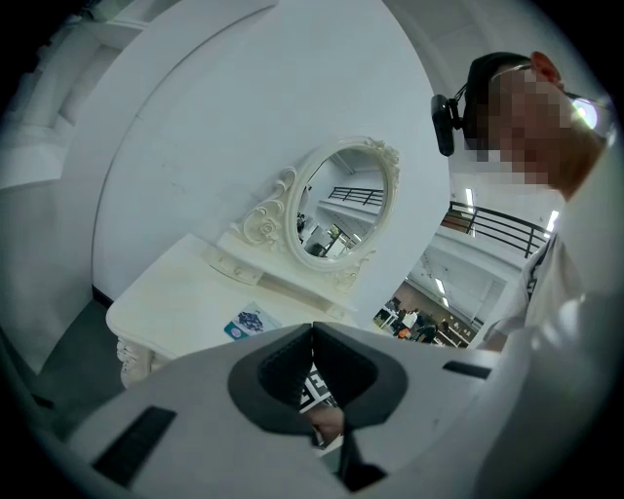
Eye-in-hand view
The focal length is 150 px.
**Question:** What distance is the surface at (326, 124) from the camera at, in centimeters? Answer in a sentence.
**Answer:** Looking through the camera, the surface at (326, 124) is about 50cm away.

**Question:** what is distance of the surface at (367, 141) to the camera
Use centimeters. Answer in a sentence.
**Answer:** The range from the camera to the surface at (367, 141) is 54cm.

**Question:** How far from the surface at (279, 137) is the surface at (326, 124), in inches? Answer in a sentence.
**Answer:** Measured in 3D, the distance from the surface at (326, 124) to the surface at (279, 137) is 8in.

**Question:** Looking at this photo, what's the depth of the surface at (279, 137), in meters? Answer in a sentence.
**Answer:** Seen from the camera, the surface at (279, 137) lies at a depth of 0.48m.

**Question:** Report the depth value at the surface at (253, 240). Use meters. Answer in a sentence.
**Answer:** The surface at (253, 240) has a depth from the camera of 0.55m.

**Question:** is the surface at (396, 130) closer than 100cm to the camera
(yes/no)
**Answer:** yes

